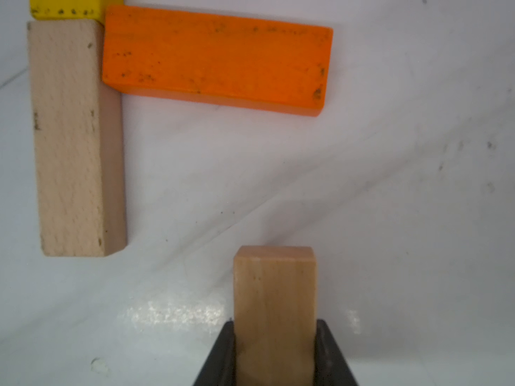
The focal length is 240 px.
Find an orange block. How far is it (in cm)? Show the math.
Location: (227, 60)
Endpoints: (104, 45), (328, 72)
Size in the image = √((328 - 104)² + (72 - 45)²) = 226 px
True size ≈ 8.9 cm
Depth = focal length × true size / size in the image = 240 × 8.9 / 226 = 9.5 cm
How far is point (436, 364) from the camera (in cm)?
11.0
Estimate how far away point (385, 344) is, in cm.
11.1
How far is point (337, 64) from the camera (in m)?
0.10
